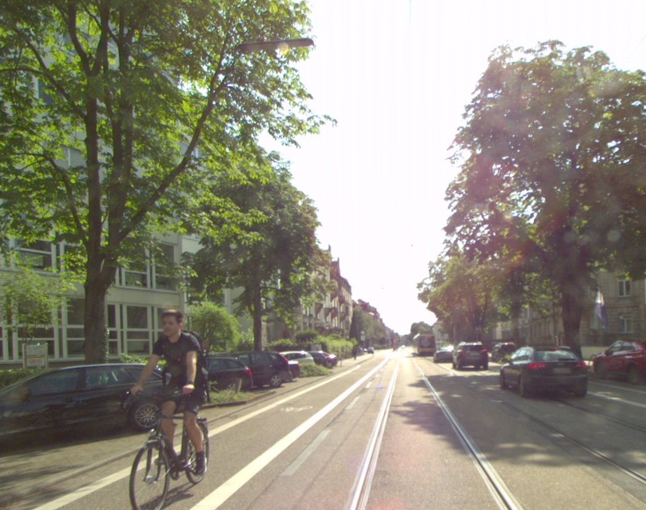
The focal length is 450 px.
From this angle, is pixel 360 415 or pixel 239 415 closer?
pixel 360 415

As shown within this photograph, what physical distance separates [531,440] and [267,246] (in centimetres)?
2097

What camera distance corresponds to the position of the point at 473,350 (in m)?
24.4

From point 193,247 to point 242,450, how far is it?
2824cm

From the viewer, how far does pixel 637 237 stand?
21.0 meters

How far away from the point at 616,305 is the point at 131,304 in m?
41.6

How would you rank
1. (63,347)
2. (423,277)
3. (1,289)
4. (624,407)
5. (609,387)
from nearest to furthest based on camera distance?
1. (624,407)
2. (609,387)
3. (1,289)
4. (63,347)
5. (423,277)

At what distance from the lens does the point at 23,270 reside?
57.4 ft

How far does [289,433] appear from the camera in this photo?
8.66m

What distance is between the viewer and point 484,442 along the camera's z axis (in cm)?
668

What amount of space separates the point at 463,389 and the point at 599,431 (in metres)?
7.96

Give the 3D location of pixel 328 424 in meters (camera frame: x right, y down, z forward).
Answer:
(0.14, 3.69, 9.49)

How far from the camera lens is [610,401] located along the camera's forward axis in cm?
1061

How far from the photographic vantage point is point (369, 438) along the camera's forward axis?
7619mm

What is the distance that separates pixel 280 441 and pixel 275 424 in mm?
2141

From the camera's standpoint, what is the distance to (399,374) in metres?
24.3

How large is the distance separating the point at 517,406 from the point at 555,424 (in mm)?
2579

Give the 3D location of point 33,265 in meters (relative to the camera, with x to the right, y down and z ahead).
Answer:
(-11.92, 0.71, 21.45)

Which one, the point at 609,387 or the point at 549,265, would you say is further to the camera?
the point at 549,265

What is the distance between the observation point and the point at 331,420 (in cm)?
1002

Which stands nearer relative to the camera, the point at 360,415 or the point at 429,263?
the point at 360,415

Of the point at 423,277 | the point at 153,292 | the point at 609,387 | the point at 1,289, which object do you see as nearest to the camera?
the point at 609,387

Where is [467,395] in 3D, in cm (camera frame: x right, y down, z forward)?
(465, 441, 1341)
